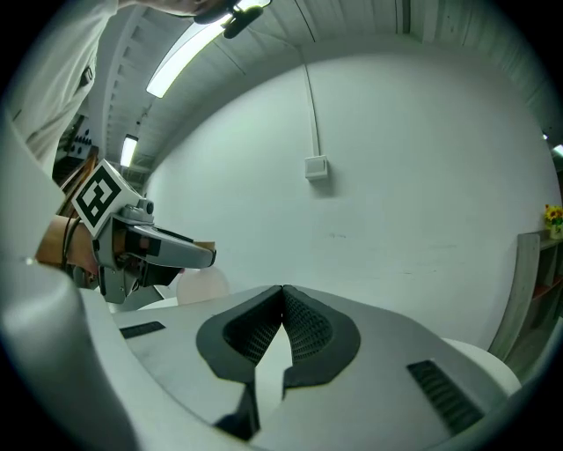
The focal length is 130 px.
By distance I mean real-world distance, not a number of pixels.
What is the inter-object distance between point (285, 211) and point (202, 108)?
5.852ft

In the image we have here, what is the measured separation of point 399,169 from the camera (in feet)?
1.27

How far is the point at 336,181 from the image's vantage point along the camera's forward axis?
0.50 metres

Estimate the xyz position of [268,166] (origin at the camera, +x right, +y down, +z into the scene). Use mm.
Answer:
(-70, -294, 653)

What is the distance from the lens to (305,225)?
54.9cm

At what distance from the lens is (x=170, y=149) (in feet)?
5.22

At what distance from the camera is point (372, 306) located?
0.40 metres

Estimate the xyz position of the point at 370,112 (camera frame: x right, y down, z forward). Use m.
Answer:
(0.400, -0.500, 0.429)

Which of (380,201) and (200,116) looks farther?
(200,116)

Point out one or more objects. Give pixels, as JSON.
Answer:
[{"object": "bottle", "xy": [202, 284]}]

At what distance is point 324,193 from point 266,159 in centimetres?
35.8

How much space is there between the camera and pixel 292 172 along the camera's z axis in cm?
58.9

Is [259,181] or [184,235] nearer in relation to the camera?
[259,181]

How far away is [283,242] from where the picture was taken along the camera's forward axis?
590 millimetres

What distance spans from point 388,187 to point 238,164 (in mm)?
782

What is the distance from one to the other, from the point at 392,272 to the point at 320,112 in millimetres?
775

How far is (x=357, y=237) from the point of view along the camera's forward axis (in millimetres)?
454
